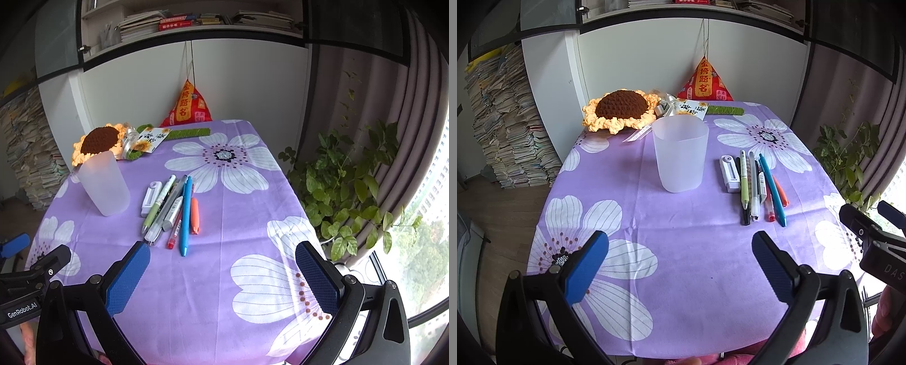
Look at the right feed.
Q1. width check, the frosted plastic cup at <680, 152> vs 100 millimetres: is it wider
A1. No.

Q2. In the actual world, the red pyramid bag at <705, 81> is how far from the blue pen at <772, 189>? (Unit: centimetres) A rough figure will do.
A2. About 46 centimetres.

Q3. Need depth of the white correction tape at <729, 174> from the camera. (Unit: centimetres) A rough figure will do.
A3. The depth is 27 centimetres.

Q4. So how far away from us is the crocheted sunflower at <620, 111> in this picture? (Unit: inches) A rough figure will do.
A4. Its depth is about 13 inches.

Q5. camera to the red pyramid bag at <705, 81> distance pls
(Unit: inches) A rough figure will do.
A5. It's 21 inches away.

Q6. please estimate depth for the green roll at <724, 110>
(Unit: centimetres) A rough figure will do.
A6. Looks like 43 centimetres.

